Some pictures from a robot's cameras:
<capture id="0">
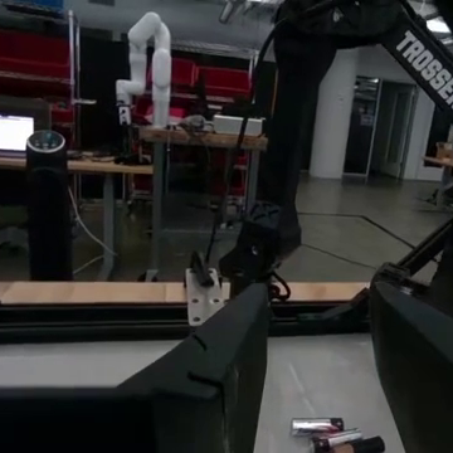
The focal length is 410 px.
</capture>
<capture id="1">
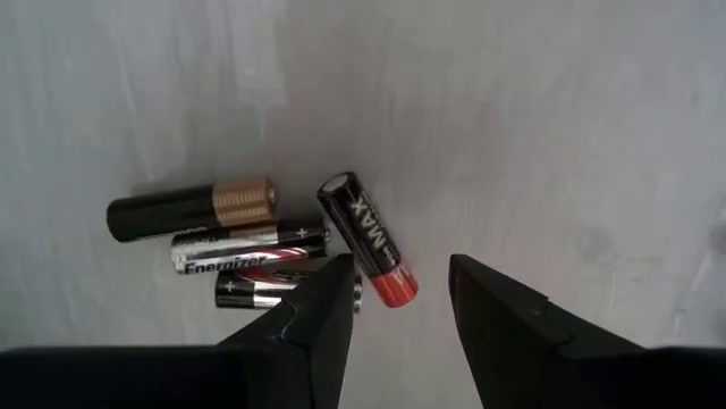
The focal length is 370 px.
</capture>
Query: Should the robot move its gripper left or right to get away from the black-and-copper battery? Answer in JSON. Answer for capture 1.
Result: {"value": "right"}
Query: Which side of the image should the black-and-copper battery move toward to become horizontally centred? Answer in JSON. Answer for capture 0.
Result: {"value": "left"}
